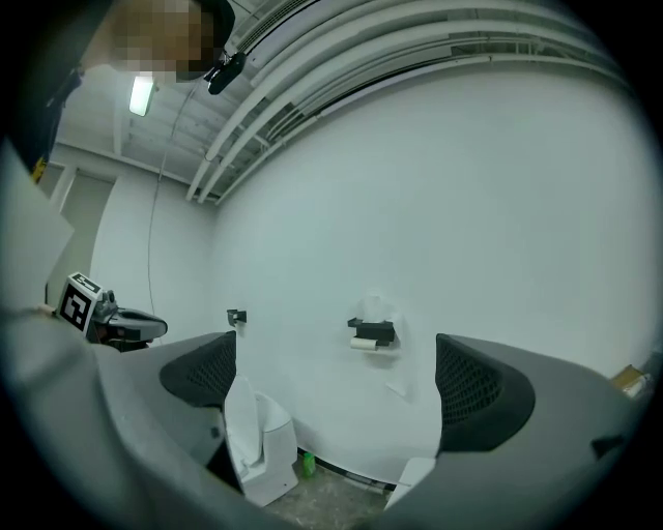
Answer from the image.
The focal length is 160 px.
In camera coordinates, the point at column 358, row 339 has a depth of 554 mm.
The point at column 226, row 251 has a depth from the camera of 1541 mm.
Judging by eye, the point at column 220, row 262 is 1608 mm from the camera.
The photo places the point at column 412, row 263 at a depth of 562 mm.
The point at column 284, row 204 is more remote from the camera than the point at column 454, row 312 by 614 mm.
